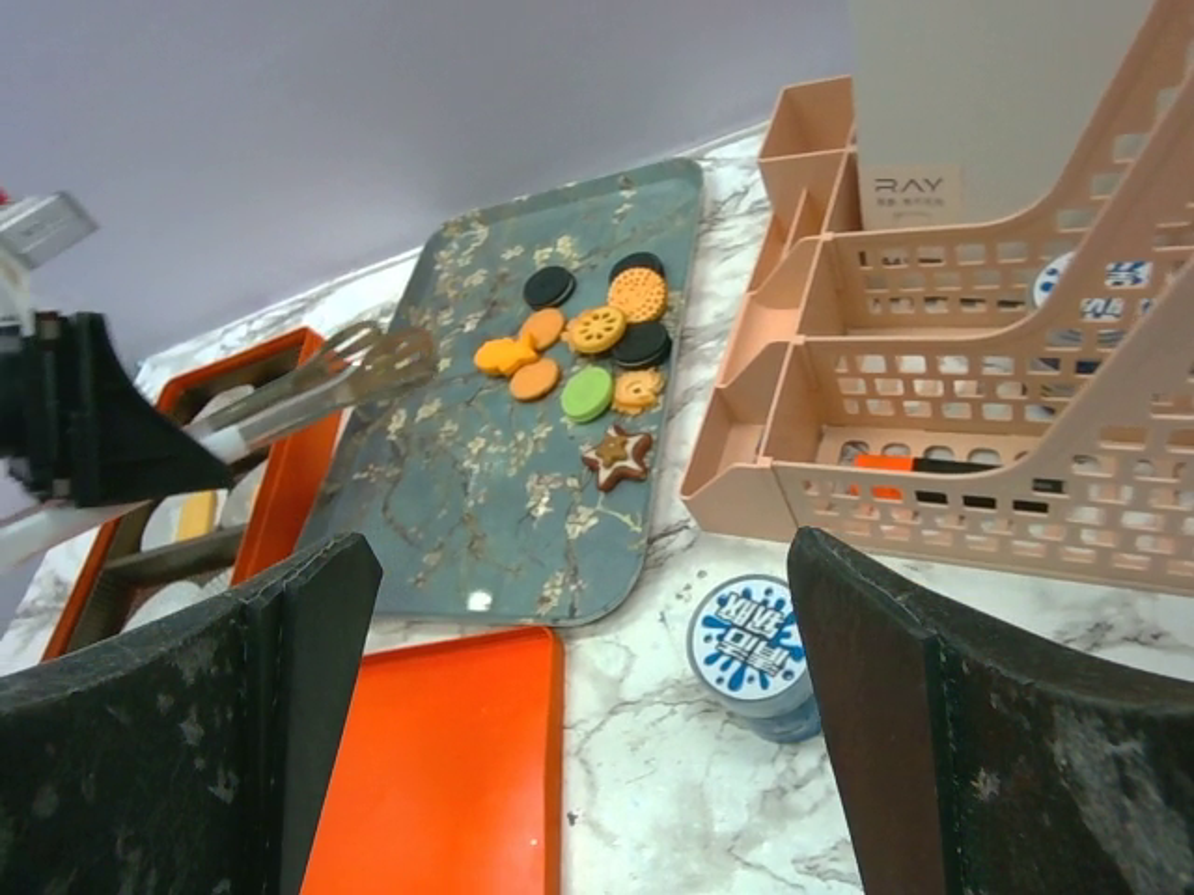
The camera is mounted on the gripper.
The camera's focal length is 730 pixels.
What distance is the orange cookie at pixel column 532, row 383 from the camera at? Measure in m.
0.583m.

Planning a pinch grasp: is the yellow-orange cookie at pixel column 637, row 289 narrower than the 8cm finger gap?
Yes.

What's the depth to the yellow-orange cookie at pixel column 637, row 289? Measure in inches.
22.7in.

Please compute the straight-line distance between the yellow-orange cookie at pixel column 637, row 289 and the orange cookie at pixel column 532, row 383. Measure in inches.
4.3in.

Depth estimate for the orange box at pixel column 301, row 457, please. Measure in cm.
62.7cm.

